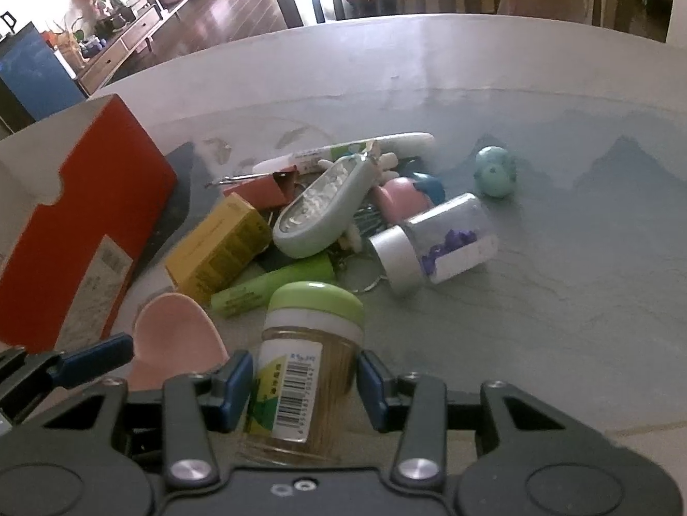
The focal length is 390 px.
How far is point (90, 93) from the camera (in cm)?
211.9
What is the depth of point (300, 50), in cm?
42.3
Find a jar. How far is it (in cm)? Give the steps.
Pixel: (451, 238)
Opposite edges: (422, 213), (451, 277)
Span in pixels = √((451 - 422)² + (277 - 213)²) = 70 px
Physical span ≈ 4.0 cm
Depth = focal length · physical span / span in pixels = 390 · 4.0 / 70 = 22.3 cm
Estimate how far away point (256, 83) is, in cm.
40.6
